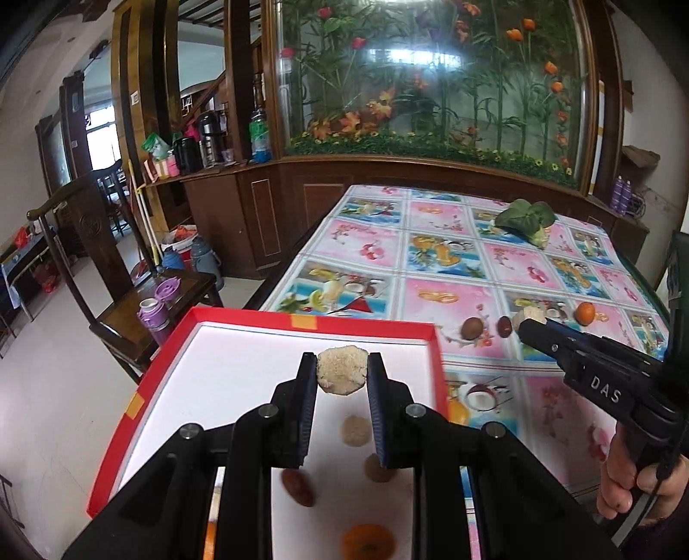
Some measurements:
Relative to the camera, pixel [162, 373] sits at a depth of 210 mm.
Between pixel [209, 402] and pixel [300, 189], the more distant from the lens is pixel [300, 189].
A string stretched from pixel [329, 105] to pixel [447, 292] would measure 1270 mm.
The estimated depth of pixel [291, 106] from the camera is 1173 mm.
Measured from the camera, pixel [329, 105] is 1133 mm away.
